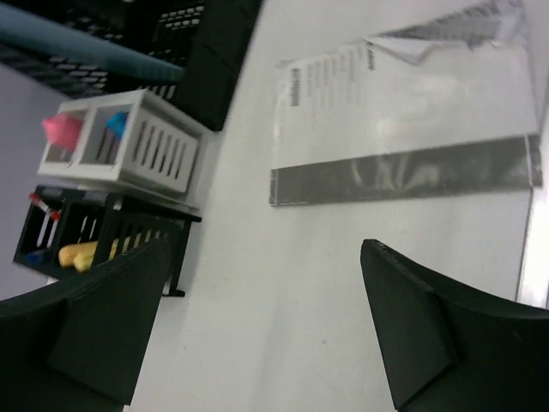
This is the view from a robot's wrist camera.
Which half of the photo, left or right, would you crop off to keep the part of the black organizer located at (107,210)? Right.
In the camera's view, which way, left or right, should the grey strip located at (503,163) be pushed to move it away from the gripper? Right.
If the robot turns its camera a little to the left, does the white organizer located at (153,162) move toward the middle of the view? Yes.
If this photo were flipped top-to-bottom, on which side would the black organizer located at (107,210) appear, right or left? Left.
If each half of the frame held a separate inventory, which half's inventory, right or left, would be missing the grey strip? Left.
